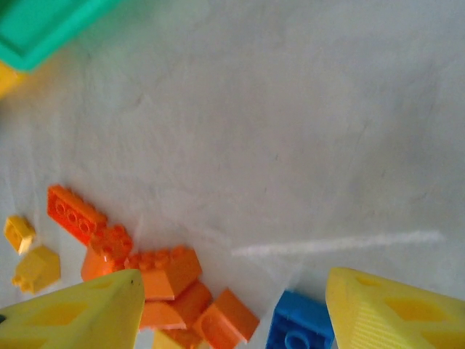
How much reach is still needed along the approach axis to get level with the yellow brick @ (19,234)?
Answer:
6.7 inches
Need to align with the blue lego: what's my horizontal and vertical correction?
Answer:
1.4 inches right, 2.5 inches down
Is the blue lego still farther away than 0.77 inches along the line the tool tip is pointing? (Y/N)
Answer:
Y
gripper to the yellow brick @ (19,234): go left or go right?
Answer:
Left
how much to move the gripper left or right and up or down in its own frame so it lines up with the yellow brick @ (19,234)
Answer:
8.8 inches left, 4.5 inches down
